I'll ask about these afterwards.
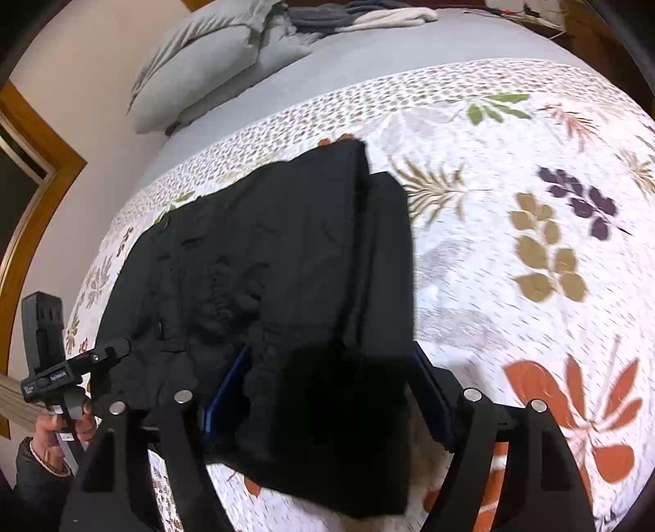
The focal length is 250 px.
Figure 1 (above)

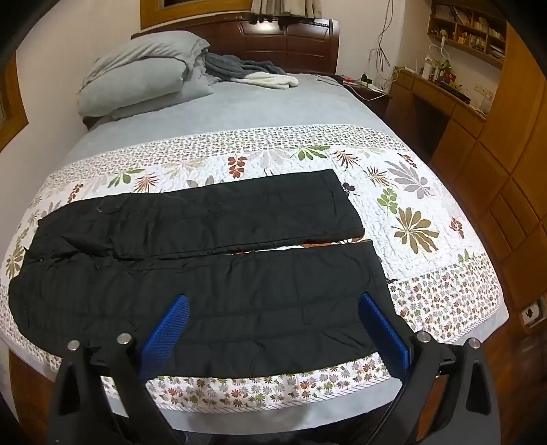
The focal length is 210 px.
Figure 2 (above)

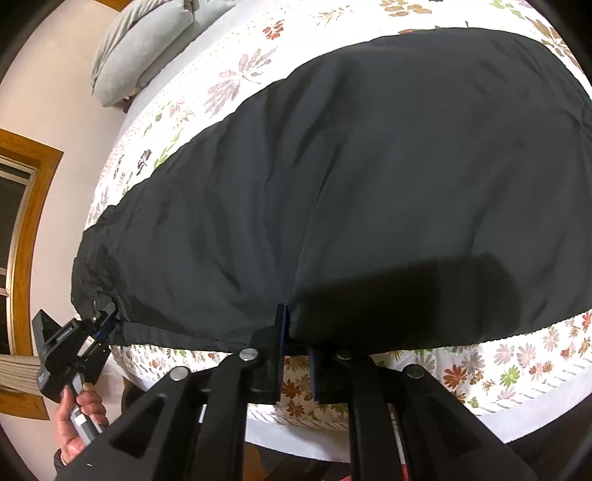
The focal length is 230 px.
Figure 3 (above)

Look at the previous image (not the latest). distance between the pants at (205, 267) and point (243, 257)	0.070 m
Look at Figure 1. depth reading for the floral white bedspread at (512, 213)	0.142 m
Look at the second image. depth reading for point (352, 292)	0.330 m
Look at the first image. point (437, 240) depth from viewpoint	0.164 m
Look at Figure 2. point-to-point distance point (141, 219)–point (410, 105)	2.432 m
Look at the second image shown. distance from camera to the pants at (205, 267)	0.355 m
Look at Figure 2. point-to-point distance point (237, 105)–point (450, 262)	1.039 m
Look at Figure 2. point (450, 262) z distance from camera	0.365 m
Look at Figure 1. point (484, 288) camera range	0.133 m
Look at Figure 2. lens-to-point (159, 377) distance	0.239 m
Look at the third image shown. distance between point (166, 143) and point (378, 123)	0.446 m
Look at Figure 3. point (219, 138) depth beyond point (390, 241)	0.075 m
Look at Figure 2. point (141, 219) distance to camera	0.416 m
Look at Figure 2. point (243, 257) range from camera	0.369 m
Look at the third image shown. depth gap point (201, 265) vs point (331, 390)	0.090 m
